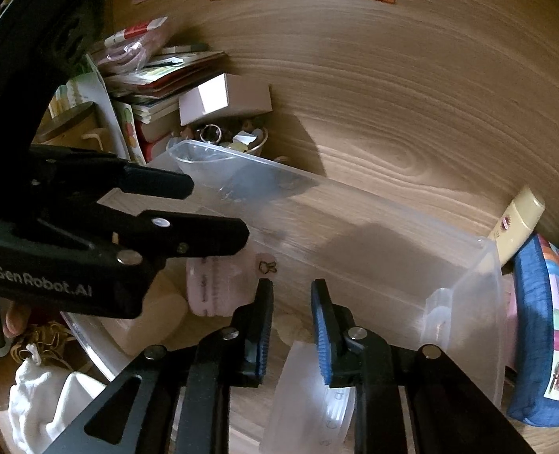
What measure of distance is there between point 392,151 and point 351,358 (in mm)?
206

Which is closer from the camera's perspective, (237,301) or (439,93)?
(237,301)

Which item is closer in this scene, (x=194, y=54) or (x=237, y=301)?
(x=237, y=301)

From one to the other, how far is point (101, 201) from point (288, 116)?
20.2 cm

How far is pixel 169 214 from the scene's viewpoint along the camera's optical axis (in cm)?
8.9

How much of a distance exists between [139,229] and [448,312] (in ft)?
0.628

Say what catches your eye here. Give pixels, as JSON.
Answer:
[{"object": "blue pouch", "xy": [546, 332]}, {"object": "clear ribbed cup", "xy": [313, 403]}]

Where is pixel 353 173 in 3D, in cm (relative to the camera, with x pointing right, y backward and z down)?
(8.0, -25.1, -5.8)

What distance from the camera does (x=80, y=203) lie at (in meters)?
0.066

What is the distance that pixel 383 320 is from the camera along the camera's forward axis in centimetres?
16.2

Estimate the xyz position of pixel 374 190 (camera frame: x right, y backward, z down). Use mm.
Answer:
(103, -251, -40)

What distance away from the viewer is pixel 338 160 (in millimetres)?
251

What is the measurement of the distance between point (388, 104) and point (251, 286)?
7.60 inches

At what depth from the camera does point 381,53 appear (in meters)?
0.159

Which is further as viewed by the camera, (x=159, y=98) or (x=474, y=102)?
(x=159, y=98)

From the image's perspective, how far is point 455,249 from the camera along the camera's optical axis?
0.428ft

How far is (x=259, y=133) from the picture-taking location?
0.234m

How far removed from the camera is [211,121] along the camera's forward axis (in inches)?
8.77
